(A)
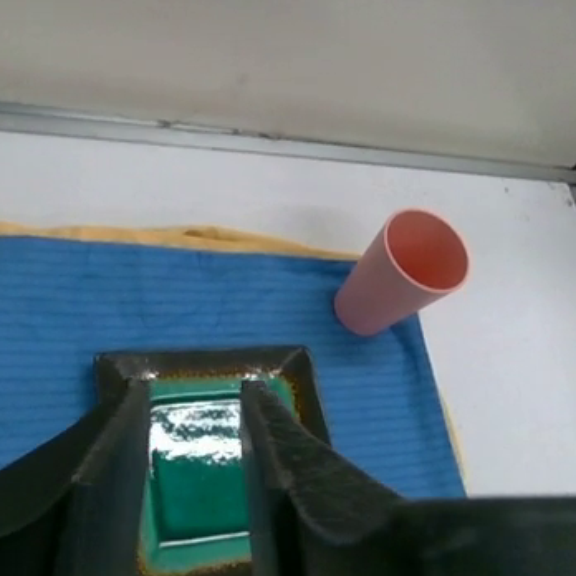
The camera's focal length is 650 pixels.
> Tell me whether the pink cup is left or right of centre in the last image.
Right
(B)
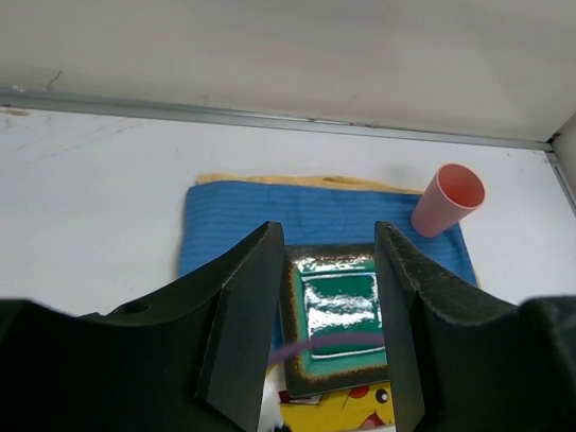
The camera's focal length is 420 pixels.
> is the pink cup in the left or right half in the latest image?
Right
